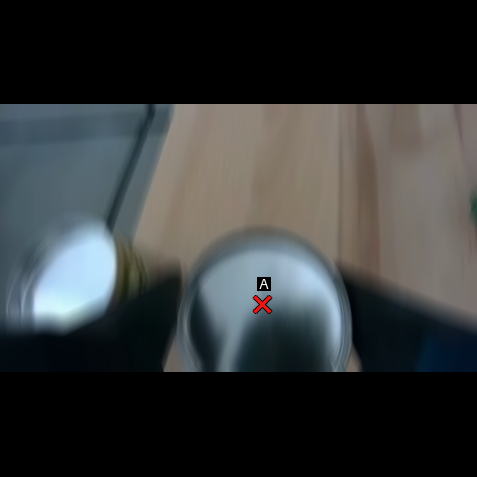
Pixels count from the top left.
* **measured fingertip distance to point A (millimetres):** 19
